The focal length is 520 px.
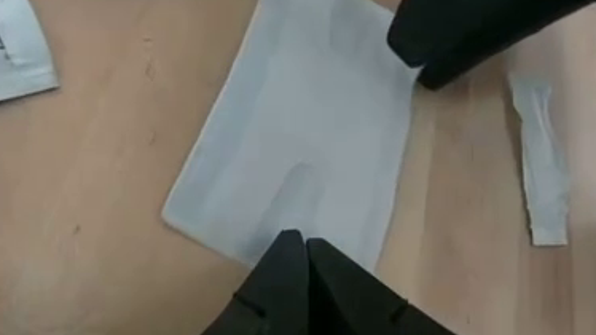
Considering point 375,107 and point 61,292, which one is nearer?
point 61,292

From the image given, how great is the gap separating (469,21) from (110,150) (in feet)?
0.29

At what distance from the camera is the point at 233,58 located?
122 millimetres

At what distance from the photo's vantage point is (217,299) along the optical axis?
106 mm

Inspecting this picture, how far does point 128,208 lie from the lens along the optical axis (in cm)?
9.8

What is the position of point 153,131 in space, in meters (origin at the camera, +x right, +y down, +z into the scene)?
(-0.030, -0.007, 0.105)

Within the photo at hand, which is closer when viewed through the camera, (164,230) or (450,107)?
(164,230)

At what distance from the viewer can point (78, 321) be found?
0.09 metres

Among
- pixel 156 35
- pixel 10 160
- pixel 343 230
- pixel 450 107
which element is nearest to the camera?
pixel 10 160

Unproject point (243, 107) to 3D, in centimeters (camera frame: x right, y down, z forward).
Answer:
(-1.3, -1.4, 12.1)

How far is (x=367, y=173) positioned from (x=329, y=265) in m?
0.06

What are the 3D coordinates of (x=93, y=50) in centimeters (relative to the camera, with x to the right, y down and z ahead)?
(-4.1, -2.3, 10.0)

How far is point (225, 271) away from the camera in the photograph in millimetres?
108

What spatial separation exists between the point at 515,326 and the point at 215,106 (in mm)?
120

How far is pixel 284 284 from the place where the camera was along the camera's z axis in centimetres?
8.1

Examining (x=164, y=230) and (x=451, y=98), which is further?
(x=451, y=98)

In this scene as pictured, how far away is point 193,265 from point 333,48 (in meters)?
0.07

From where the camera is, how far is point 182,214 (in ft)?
0.34

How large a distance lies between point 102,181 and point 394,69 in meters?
0.10

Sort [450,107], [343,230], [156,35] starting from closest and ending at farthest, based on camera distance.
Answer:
[156,35] → [343,230] → [450,107]

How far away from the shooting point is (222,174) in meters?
0.11

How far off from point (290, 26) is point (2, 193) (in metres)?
0.08

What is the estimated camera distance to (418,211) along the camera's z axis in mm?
152
